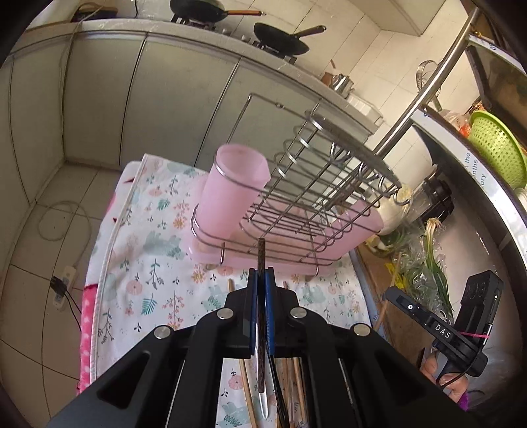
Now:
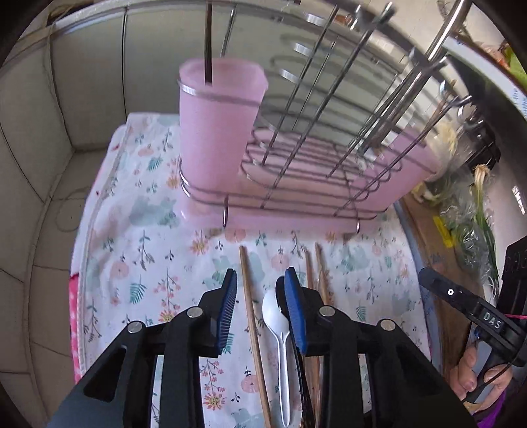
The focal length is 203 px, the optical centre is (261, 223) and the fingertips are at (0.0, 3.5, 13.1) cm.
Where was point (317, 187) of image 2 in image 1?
[289, 240]
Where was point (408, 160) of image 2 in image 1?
[355, 225]
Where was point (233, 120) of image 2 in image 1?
[243, 197]
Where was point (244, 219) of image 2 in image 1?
[233, 259]
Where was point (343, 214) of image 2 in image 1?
[306, 261]
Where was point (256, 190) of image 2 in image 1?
[245, 240]
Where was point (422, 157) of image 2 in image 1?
[366, 223]
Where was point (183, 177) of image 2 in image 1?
[196, 223]
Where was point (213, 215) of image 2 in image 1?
[213, 254]
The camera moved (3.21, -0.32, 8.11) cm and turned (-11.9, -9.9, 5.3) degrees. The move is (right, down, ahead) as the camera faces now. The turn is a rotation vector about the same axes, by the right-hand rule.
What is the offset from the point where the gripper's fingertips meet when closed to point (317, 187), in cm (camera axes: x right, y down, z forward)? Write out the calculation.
Match in image 1: (289, 240)
Lens distortion: small
Without the rotation = (289, 240) rotated by (11.9, 9.9, -5.3) degrees = (326, 193)
Disparity in x = 326 - 317 = 9 px, too small to triangulate
Depth ≈ 25.1 cm
Right of the camera ≈ 7.2 cm
Down from the camera ≈ -4.7 cm
From the fingertips = (right, down, depth) - fingertips = (7.2, -4.7, 25.1) - (0.0, 3.5, 13.1) = (7.2, -8.2, 12.0) cm
Between the fingers? no
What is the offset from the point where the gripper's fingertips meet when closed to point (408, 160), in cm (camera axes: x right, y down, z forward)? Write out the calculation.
Match in image 1: (355, 225)
Lens distortion: too large to triangulate
Depth ≈ 16.4 cm
Right of the camera ≈ 15.3 cm
Down from the camera ≈ -6.6 cm
From the fingertips = (right, down, depth) - fingertips = (15.3, -6.6, 16.4) - (0.0, 3.5, 13.1) = (15.3, -10.1, 3.3) cm
Between the fingers? no
